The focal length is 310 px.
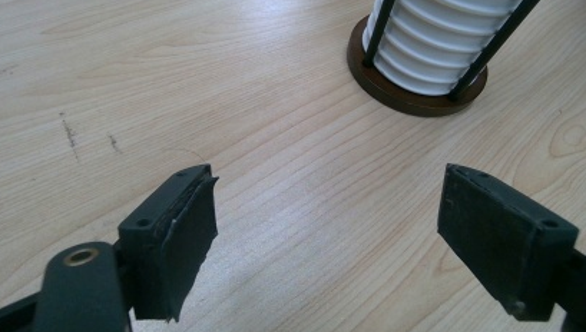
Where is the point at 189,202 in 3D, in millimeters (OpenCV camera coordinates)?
(-26, 9, 80)

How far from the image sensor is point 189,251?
3.12 inches

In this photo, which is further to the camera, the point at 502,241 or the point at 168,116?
the point at 168,116

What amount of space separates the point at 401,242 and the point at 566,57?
242 mm

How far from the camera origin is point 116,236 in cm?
16.1

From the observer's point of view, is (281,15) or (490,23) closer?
(490,23)

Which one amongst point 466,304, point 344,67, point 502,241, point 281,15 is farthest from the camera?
point 281,15

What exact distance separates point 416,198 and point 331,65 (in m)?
0.117

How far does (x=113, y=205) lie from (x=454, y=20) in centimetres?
21.2

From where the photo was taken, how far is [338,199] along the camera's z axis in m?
0.184

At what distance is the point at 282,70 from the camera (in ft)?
0.753

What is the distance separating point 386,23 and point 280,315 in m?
0.179

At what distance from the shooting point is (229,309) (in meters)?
0.150

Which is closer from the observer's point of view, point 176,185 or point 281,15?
point 176,185

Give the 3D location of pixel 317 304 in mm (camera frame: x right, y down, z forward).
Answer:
(12, 69, 155)

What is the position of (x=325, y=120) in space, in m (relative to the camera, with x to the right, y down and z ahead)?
(0.022, -0.031, 0.211)

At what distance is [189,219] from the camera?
79 millimetres

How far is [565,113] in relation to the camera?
0.769ft

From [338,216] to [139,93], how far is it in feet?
0.504

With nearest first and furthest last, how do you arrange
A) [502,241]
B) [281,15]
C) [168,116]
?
1. [502,241]
2. [168,116]
3. [281,15]

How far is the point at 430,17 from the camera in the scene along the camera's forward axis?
0.171 meters

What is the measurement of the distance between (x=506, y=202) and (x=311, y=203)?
0.117 m

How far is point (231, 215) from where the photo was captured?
0.173 meters
